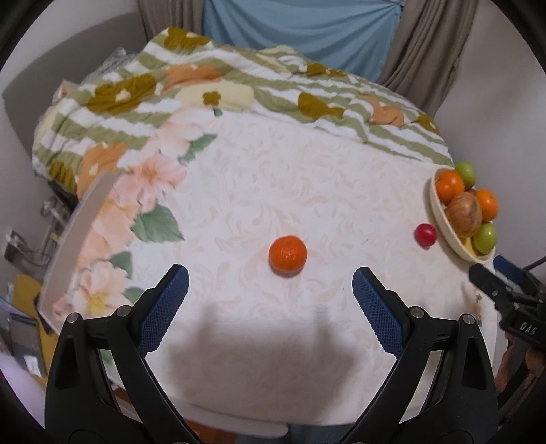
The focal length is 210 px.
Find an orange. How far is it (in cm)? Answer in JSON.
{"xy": [287, 252], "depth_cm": 18.4}
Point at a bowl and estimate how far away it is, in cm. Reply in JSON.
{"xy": [442, 222], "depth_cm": 23.1}
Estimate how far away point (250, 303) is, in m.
0.18
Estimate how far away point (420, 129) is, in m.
0.77
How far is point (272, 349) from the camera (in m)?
0.16
